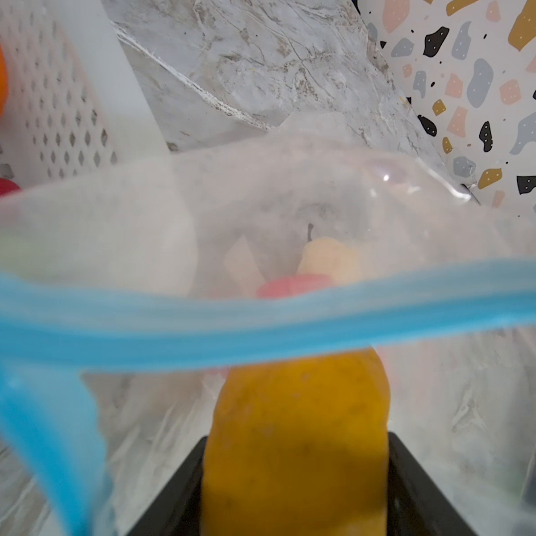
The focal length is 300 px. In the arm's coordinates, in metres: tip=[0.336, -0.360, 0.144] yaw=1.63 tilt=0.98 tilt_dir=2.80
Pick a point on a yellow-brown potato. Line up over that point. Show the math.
Yellow-brown potato: at (298, 441)
Going straight down, the gripper lands at: (294, 455)
Gap right in the image: about -0.014 m
Gap up in the image: about 0.005 m
Image right, in the arm's axes = (cos(yaw), sin(yaw)) = (cos(1.63), sin(1.63)) = (-0.059, 0.998)
Image up, in the arm's axes = (-sin(yaw), cos(yaw)) = (-0.998, -0.059)
Move = gap right * image right + gap up * image up = -0.014 * (-0.059, 0.998) + 0.005 * (-0.998, -0.059) = (-0.004, -0.014) m
Goal = tip + move = (0.336, -0.360) + (-0.004, -0.014) = (0.332, -0.374) m
Distance to move = sqrt((-0.004)^2 + (-0.014)^2) = 0.015 m
Lined up before moving (within 0.02 m)? 0.015 < 0.02, so yes
